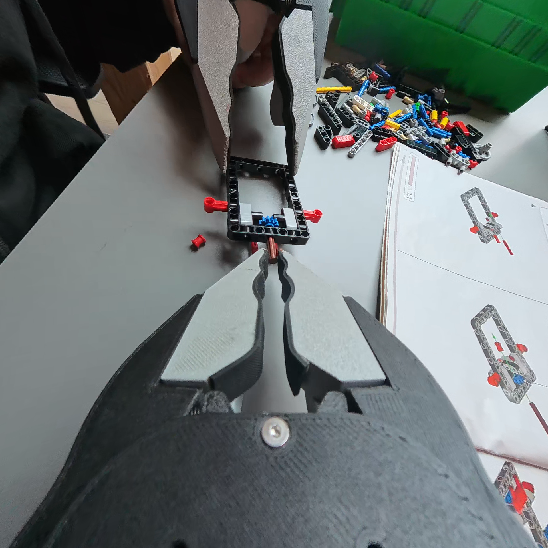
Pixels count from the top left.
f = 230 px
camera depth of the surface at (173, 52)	862 millimeters.
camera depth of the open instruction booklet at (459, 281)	196 millimeters.
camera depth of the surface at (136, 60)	245 millimeters.
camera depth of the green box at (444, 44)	277 millimeters.
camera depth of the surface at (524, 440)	147 millimeters.
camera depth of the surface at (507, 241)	225 millimeters.
